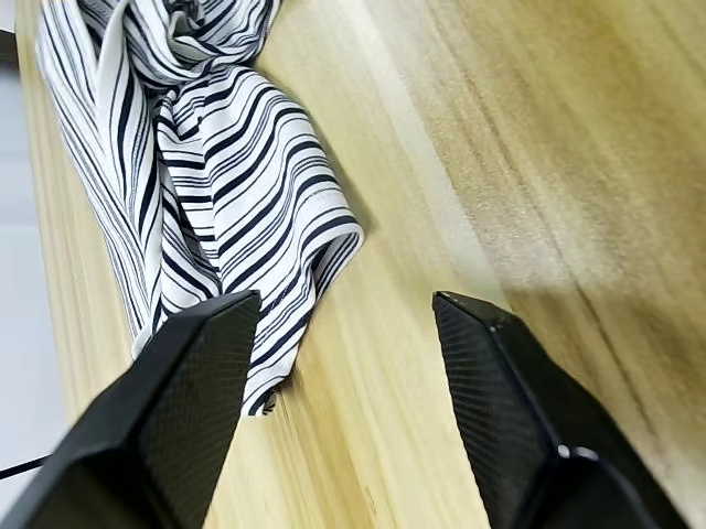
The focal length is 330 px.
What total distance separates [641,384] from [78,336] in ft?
2.198

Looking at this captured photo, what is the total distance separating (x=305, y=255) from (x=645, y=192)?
0.329 feet

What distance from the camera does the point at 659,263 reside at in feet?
0.224

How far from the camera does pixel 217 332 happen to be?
7.1 cm

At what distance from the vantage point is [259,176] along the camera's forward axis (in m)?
0.161

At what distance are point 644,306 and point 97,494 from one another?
10.3cm

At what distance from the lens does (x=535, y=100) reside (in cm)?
8.5

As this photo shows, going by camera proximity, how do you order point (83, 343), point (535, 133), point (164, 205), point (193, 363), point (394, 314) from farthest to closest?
point (83, 343)
point (164, 205)
point (394, 314)
point (535, 133)
point (193, 363)

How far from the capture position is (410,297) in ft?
0.387

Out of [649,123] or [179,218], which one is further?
[179,218]

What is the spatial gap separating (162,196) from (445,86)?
150 millimetres

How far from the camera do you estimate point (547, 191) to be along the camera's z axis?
0.085 metres

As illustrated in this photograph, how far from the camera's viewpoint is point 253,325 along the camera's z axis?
0.101 meters

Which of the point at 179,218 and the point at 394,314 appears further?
the point at 179,218

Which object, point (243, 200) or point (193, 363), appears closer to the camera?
point (193, 363)

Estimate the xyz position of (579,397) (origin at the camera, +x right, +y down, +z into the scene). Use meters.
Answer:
(0.036, 0.018, 0.054)

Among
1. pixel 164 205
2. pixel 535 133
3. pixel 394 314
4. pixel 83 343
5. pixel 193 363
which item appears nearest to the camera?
pixel 193 363

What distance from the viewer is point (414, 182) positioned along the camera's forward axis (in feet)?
0.371

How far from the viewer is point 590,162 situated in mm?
77

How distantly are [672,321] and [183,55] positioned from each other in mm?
208

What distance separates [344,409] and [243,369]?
0.224 ft

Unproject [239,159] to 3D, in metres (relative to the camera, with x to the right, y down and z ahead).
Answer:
(-0.057, -0.061, 0.164)

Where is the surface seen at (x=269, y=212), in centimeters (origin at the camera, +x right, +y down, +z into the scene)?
(-4.1, -3.4, 16.0)
